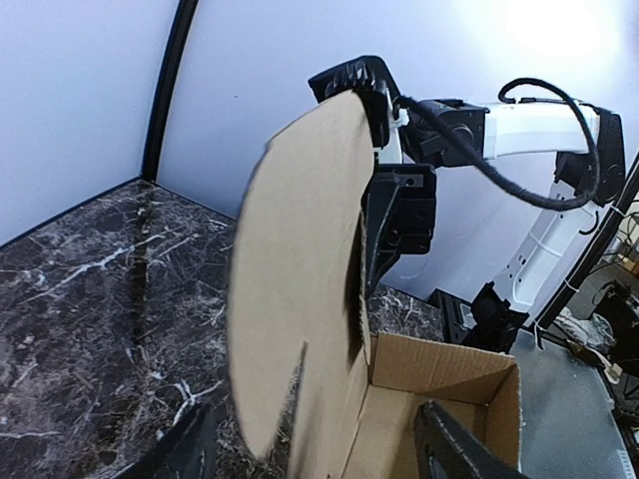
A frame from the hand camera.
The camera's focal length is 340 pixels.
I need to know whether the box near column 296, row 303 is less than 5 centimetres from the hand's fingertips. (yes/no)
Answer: Yes
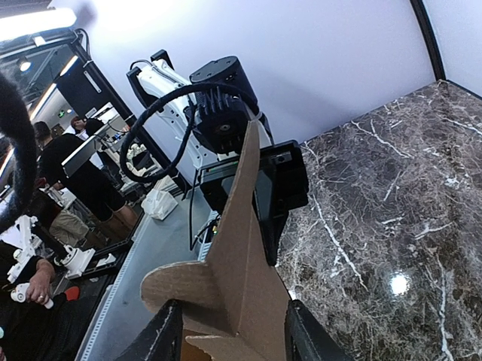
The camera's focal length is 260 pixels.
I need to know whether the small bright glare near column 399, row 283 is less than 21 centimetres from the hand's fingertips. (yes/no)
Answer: No
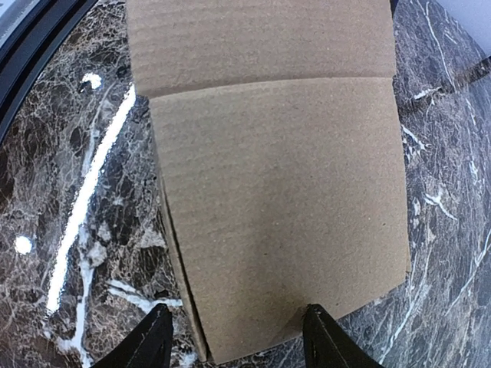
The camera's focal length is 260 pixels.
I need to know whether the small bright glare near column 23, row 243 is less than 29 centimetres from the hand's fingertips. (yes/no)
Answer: Yes
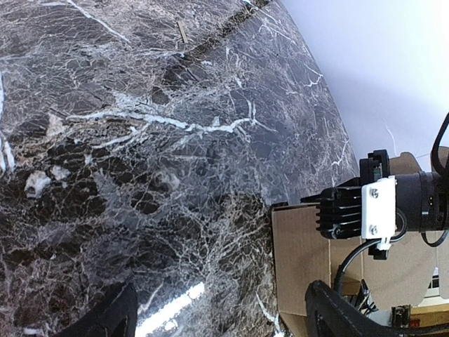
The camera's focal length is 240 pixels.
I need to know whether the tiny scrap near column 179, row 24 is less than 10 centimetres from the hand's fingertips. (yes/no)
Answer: No
